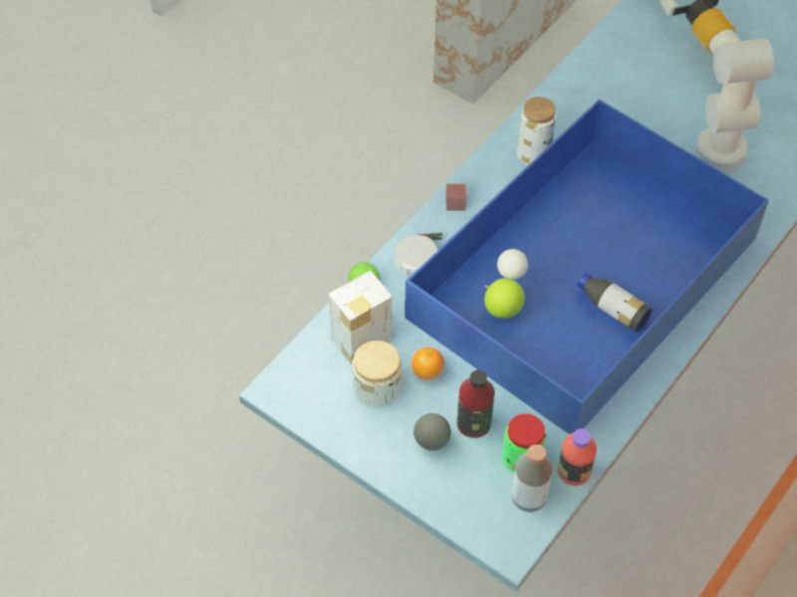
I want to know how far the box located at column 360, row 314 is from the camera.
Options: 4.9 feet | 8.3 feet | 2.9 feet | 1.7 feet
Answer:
8.3 feet
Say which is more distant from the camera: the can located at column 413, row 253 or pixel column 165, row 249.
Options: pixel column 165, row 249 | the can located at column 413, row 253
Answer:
pixel column 165, row 249
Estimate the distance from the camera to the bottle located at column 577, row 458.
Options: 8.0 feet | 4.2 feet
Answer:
8.0 feet
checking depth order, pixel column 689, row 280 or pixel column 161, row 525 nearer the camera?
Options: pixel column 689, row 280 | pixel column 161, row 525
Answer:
pixel column 689, row 280
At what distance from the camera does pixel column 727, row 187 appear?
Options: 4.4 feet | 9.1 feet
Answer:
9.1 feet
